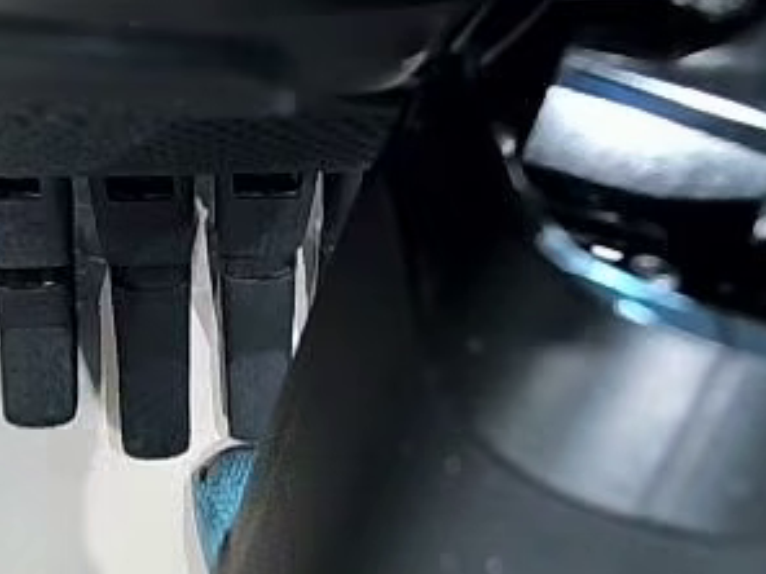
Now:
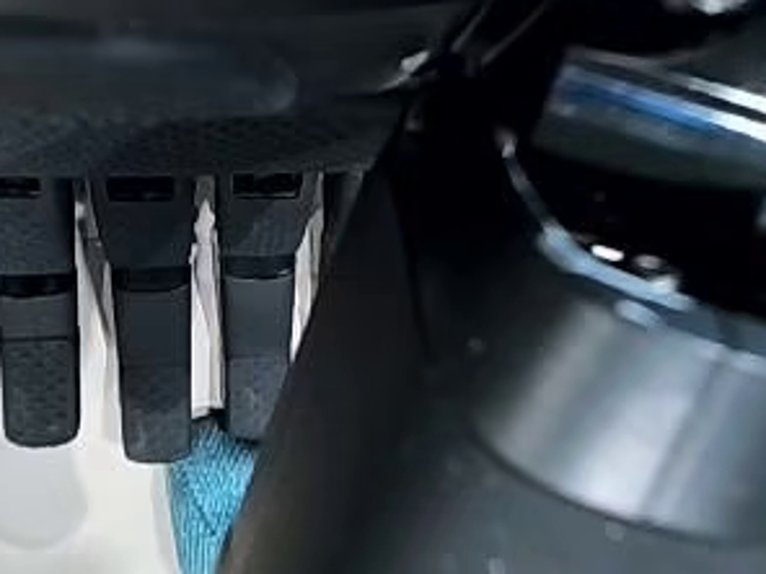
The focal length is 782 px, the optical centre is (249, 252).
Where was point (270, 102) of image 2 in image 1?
on the gripper
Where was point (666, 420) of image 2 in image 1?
moved
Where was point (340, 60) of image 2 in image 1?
on the gripper
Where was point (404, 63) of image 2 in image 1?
on the gripper
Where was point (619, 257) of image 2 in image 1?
on the gripper
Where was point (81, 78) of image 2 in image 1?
on the gripper
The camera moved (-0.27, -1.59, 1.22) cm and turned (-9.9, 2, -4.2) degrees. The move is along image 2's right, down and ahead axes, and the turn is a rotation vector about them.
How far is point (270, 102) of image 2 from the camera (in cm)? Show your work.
In image 1: it moves with the camera, so can't triangulate
Depth ≈ 6.3 cm
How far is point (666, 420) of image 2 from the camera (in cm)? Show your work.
In image 1: it moved, so can't triangulate
Depth ≈ 4.3 cm
